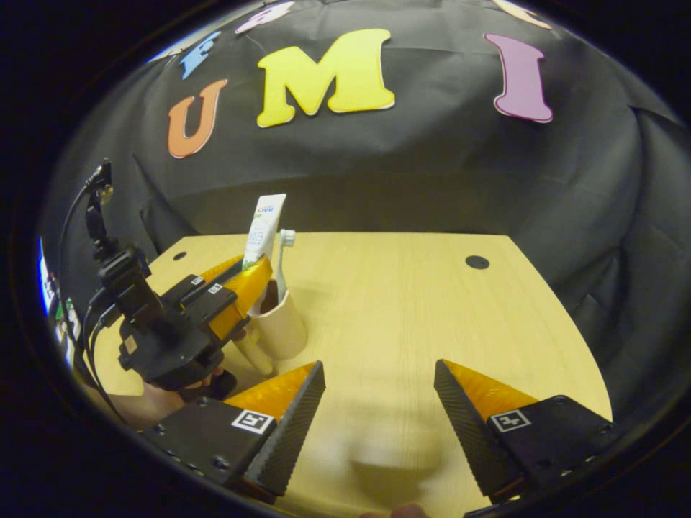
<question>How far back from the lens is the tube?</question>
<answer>9.2 in</answer>
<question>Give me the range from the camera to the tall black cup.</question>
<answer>I don't see a tall black cup.</answer>
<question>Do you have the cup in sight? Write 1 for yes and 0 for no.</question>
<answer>1</answer>
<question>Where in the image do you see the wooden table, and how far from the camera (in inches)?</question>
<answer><409, 302>, 13.9 in</answer>
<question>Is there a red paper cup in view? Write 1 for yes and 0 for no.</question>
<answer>0</answer>
